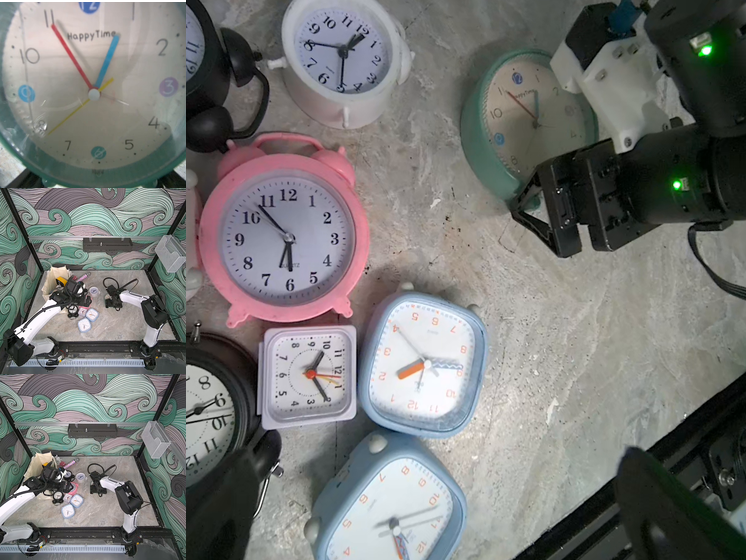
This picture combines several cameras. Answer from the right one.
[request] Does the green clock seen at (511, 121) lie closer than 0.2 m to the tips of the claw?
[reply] No
